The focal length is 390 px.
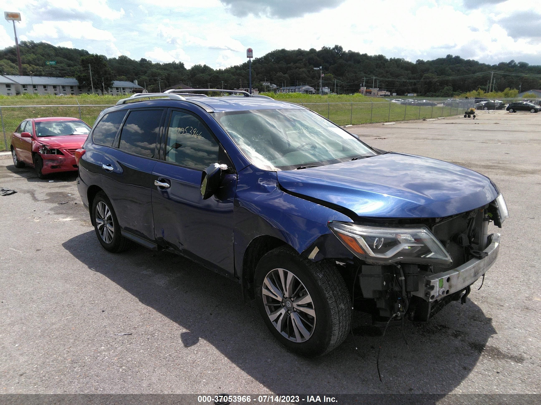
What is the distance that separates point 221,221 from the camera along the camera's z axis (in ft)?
10.7

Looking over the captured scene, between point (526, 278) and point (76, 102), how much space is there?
3675cm

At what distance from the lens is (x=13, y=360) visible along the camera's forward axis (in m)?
2.96

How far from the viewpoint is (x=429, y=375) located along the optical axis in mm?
2693

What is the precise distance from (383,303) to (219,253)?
1446 mm

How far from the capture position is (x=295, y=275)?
2.73m

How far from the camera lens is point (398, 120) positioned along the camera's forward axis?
115 ft

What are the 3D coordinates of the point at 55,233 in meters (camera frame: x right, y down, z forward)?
(-3.33, 0.48, 6.08)

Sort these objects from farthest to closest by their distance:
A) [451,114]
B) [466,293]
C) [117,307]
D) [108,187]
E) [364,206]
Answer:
[451,114], [108,187], [117,307], [466,293], [364,206]

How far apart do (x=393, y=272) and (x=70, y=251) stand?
4463 millimetres

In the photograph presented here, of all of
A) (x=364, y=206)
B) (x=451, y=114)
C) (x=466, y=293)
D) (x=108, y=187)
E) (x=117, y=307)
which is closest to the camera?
(x=364, y=206)

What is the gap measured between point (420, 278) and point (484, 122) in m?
36.4

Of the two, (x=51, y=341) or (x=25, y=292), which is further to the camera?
(x=25, y=292)

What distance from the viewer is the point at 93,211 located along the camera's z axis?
17.4 ft

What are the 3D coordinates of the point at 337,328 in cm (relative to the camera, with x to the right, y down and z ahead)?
(45, 84, 263)

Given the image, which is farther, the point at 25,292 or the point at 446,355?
the point at 25,292

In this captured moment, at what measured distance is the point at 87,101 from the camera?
36.7 m

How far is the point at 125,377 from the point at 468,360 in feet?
8.04

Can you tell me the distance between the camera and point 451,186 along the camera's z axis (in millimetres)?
2854

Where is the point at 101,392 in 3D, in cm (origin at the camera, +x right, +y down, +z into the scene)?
(-112, 126, 260)

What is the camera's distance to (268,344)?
3094 millimetres

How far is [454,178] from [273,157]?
1.45 meters

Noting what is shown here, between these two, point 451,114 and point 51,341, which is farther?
point 451,114
